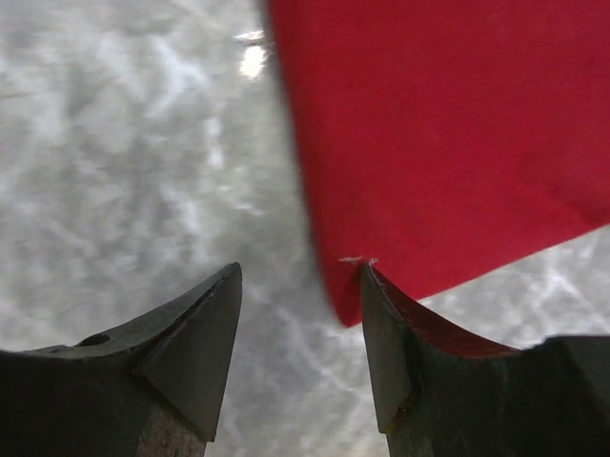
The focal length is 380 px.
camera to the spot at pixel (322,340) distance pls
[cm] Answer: About 17.7 centimetres
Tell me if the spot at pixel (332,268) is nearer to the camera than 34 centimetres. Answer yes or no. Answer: Yes
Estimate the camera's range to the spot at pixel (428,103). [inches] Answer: About 5.7 inches
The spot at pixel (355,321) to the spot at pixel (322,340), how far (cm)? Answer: About 1.8 centimetres
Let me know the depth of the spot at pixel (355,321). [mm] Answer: About 176 millimetres
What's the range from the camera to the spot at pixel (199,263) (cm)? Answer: About 14.7 centimetres
